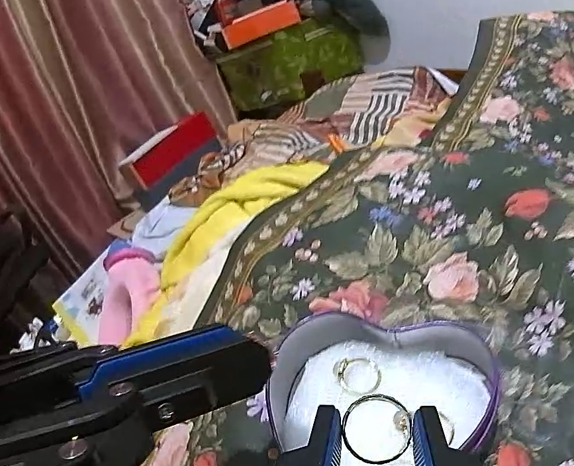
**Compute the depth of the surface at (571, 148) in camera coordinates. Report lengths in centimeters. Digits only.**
39.3

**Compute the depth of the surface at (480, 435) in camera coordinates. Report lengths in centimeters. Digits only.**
12.4

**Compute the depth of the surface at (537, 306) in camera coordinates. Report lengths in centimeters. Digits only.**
17.5

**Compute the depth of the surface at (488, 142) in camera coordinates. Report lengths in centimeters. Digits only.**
42.9

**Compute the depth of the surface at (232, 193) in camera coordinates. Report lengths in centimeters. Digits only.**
48.6

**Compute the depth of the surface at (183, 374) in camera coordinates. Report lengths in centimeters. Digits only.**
10.5

